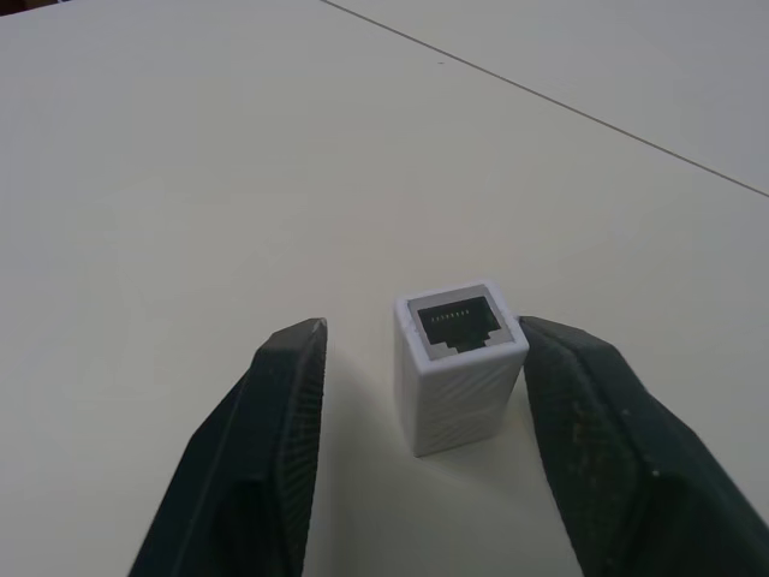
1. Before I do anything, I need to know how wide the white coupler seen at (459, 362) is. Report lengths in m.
0.026m.
